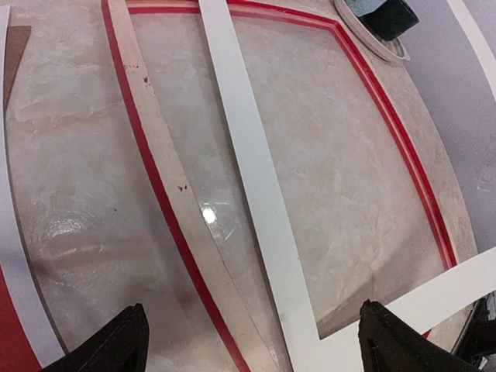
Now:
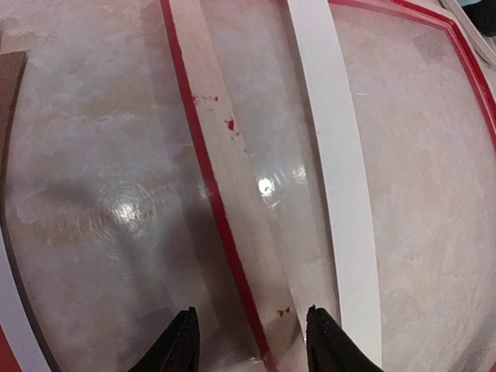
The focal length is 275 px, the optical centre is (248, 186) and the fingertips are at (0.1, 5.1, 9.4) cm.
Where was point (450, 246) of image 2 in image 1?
[338, 173]
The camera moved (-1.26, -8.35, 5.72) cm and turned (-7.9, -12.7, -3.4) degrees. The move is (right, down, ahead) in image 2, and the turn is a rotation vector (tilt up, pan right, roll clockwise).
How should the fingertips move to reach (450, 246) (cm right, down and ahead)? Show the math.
Same point in image 1: (338, 173)
Lens distortion: too large to triangulate
Depth ≈ 16.3 cm
Right of the camera ≈ 15.1 cm
Down from the camera ≈ 4.5 cm
Offset = (right, down, depth) - fingertips = (15.1, 4.5, 16.3) - (0.1, 5.1, 9.4) = (15.0, -0.6, 6.9) cm
If I closed now, would that point be between the fingertips? no
